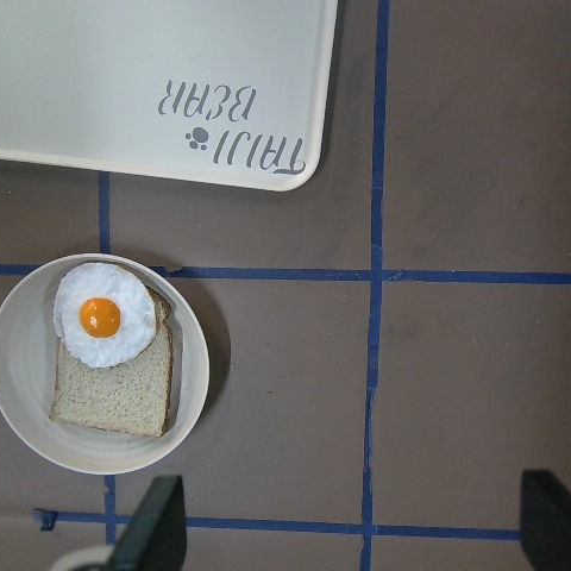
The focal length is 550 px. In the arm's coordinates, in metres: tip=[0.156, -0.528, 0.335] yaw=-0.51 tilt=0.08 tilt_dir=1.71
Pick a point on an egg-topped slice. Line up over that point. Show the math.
Egg-topped slice: at (104, 315)
Spot straight below the gripper: (342, 332)
Offset right in the image ≈ -0.203 m
Offset up in the image ≈ 0.023 m
Image right, in the arm's axes = (cos(yaw), sin(yaw)) = (cos(-0.51), sin(-0.51)) = (0.873, -0.488)
Image up, in the arm's axes = (-sin(yaw), cos(yaw)) = (0.488, 0.873)
Move = offset right × image right + offset up × image up = -0.203 × (0.873, -0.488) + 0.023 × (0.488, 0.873) = (-0.166, 0.119) m
New position = tip + move = (0.156, -0.528) + (-0.166, 0.119) = (-0.010, -0.409) m
Distance to move = √((-0.166)² + 0.119²) = 0.204 m
Already lined up (within 0.02 m)? 0.204 ≥ 0.02, so no
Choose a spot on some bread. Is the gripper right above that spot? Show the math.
Bread: at (121, 397)
Spot straight below the gripper: (342, 332)
Offset right in the image ≈ -0.199 m
Offset up in the image ≈ -0.053 m
Image right, in the arm's axes = (cos(yaw), sin(yaw)) = (cos(-0.51), sin(-0.51)) = (0.873, -0.488)
Image up, in the arm's axes = (-sin(yaw), cos(yaw)) = (0.488, 0.873)
Move = offset right × image right + offset up × image up = -0.199 × (0.873, -0.488) + (-0.053) × (0.488, 0.873) = (-0.200, 0.051) m
New position = tip + move = (0.156, -0.528) + (-0.200, 0.051) = (-0.044, -0.477) m
Distance to move = √((-0.200)² + 0.051²) = 0.206 m
Lined up (within 0.02 m)? 0.206 ≥ 0.02, so no
